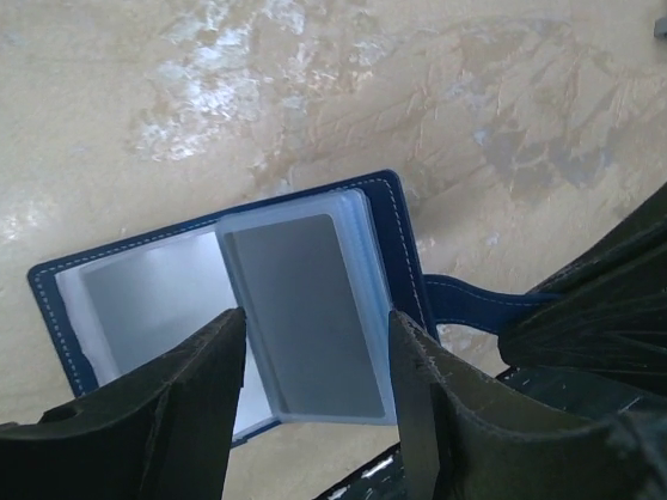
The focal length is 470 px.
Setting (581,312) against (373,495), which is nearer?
(581,312)

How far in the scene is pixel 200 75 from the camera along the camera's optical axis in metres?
0.194

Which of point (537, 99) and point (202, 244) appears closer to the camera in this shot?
point (202, 244)

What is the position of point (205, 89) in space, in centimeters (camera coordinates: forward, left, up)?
(19.5, 5.4, 6.8)

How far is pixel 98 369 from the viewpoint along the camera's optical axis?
0.599 feet

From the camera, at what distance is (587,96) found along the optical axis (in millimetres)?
254

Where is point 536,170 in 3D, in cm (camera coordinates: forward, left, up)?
(24.9, -11.0, 4.3)

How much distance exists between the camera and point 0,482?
45 mm

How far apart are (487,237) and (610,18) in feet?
0.471

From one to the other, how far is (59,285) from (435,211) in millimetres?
169

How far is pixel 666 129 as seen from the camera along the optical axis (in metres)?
0.274

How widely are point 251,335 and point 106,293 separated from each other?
0.196 feet

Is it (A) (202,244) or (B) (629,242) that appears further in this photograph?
(A) (202,244)

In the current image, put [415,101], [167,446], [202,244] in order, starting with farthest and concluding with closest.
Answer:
[415,101] > [202,244] > [167,446]

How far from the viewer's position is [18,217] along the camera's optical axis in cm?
18.1

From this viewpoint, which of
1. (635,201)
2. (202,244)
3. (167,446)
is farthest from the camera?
(635,201)

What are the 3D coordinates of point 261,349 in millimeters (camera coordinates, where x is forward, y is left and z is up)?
(203, 31, -43)

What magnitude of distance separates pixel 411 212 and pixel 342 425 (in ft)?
0.362

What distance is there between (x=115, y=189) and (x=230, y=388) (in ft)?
0.355

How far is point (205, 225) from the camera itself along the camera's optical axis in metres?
0.196

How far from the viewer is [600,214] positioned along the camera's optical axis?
0.265m

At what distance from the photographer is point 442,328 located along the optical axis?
24.2cm

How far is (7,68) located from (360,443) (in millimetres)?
222
